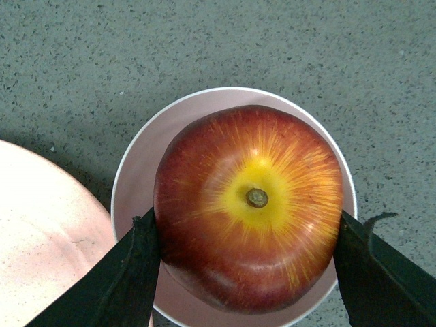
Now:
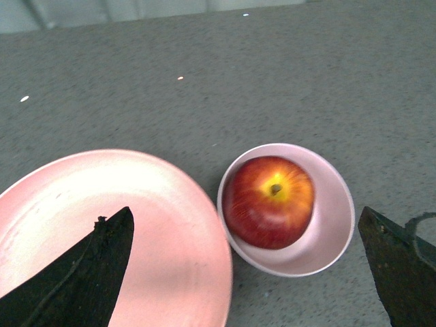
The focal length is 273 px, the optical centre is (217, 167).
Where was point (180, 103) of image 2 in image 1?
[54, 20]
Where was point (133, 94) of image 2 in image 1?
out of view
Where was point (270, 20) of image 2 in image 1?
out of view
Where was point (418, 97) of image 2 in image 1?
out of view
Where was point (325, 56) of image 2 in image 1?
out of view
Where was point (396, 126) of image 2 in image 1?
[413, 32]
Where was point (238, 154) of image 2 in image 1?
[164, 106]
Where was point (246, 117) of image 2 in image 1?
[175, 37]
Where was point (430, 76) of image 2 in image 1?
out of view
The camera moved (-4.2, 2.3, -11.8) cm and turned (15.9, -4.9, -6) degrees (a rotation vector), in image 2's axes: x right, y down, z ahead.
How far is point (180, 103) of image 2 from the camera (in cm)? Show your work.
Match in image 1: (54, 20)
Lens distortion: small
Corrected for the turn = (54, 20) rotated by (-15.9, 4.9, 6) degrees = (109, 98)
Disparity in x = 109 - 180 = -71 px
Pixels from centre = 109 - 217 = -108 px
Depth = (focal length · move right - pixels from centre · move ahead) / disparity = (273 · (-4.2) - (-108) · (-11.8)) / (-71) = (-1146.6 - 1274.4) / (-71) = -2421 / (-71) = 34.1 cm
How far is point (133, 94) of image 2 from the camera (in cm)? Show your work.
Match in image 1: out of view, so can't triangulate
Depth by eye ≈ 33.6 cm
